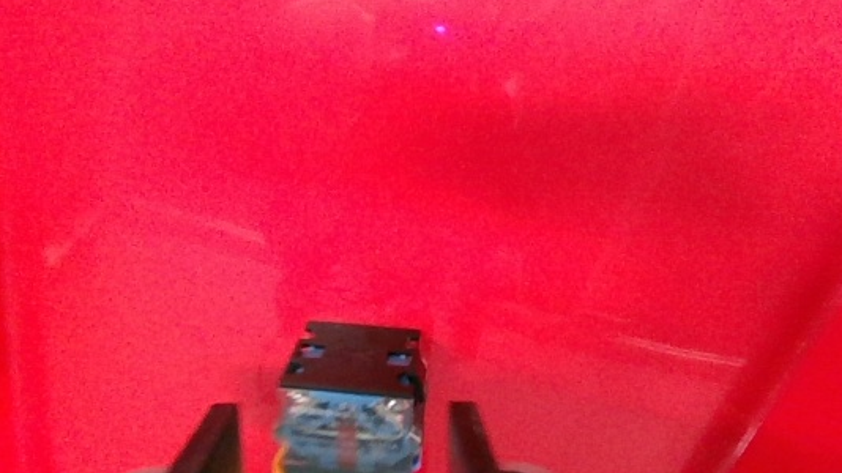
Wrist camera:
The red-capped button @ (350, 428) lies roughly 0.03 m from the fingertips.
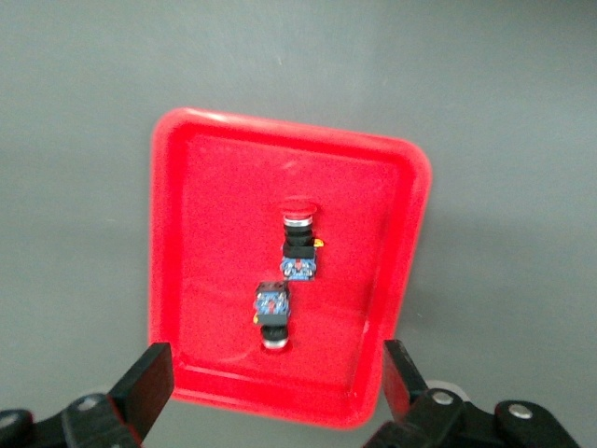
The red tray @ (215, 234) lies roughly 0.24 m from the fingertips.
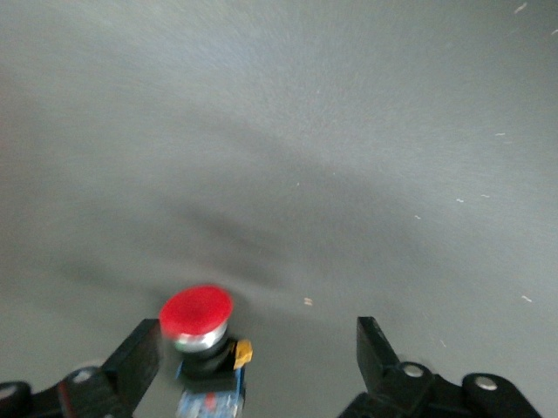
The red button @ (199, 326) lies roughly 0.03 m from the fingertips.
